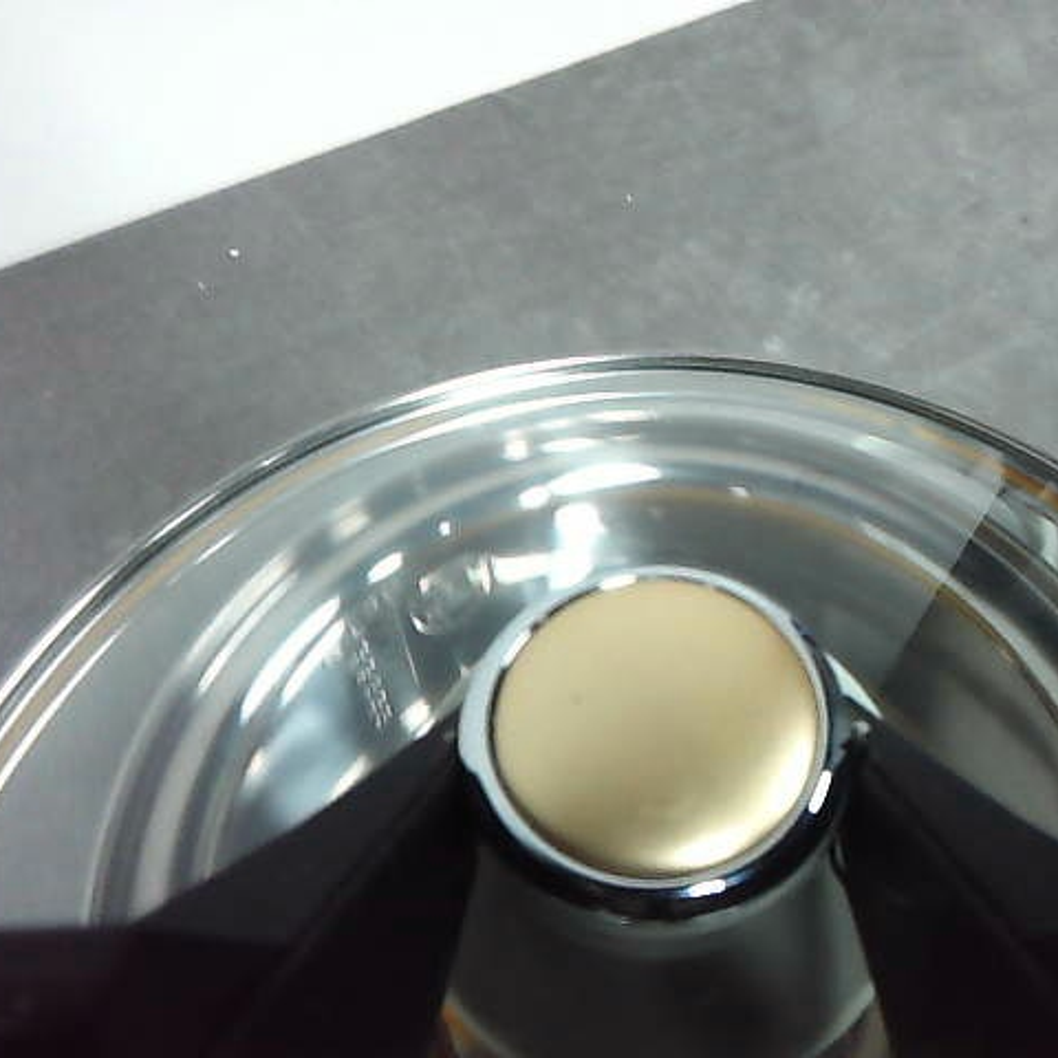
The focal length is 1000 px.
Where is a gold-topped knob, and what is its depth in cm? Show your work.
Location: (655, 737)
Edge pixels: (492, 752), (824, 705)
Size in the image = sqrt((824 - 492)^2 + (752 - 705)^2) = 335 px
Actual size: about 3.5 cm
Depth = focal length * actual size / size in the image = 1000 * 3.5 / 335 = 10.4 cm
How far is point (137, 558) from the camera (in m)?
0.191
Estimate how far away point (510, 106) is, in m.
0.647
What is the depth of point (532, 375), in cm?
22.1
